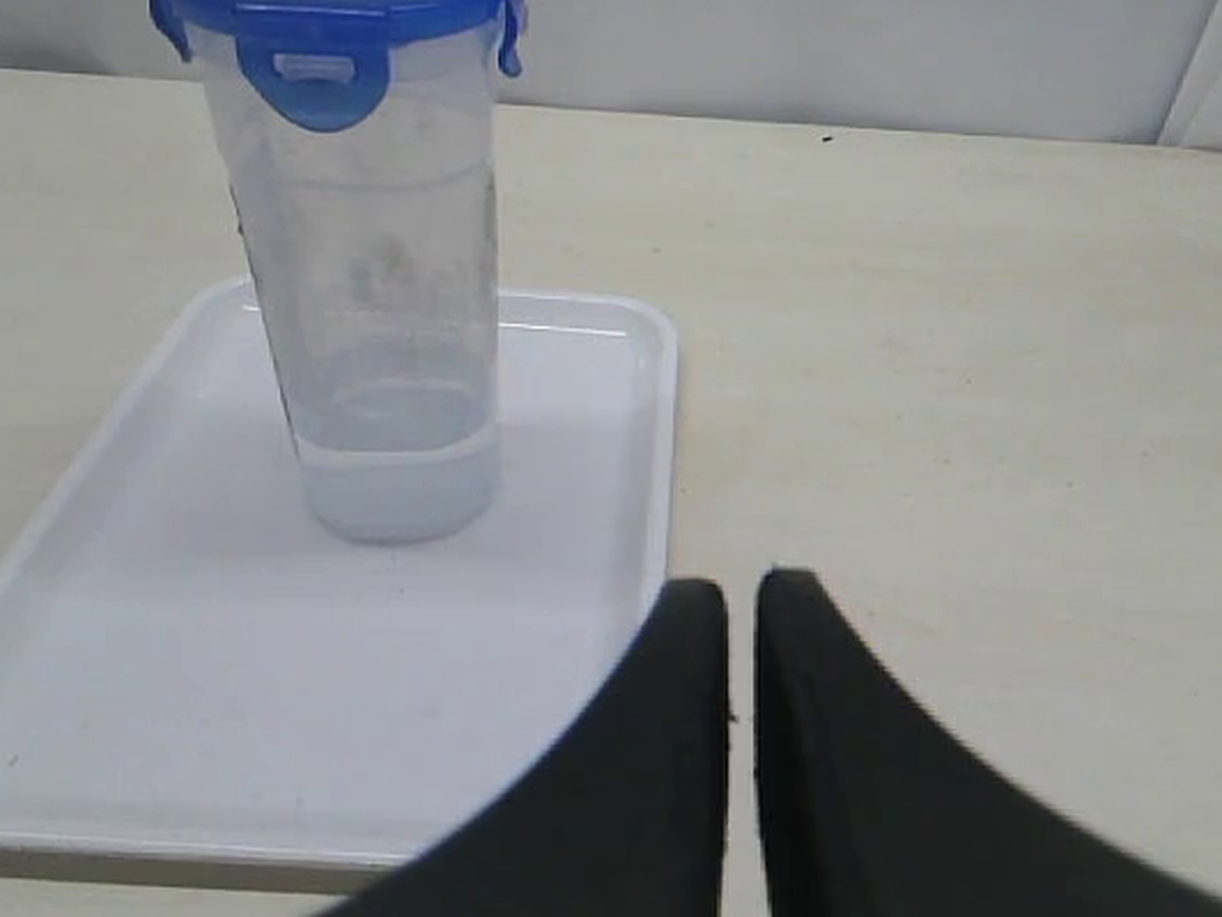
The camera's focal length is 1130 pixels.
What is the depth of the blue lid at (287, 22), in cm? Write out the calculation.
True span: about 8.6 cm
Edge pixels: (155, 22), (524, 22)
Span in the image = 524 - 155 = 369 px
Depth = focal length * true span / span in the image = 1130 * 8.6 / 369 = 26.3 cm
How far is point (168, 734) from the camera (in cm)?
32.2
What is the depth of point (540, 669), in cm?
35.0
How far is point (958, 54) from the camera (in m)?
0.661
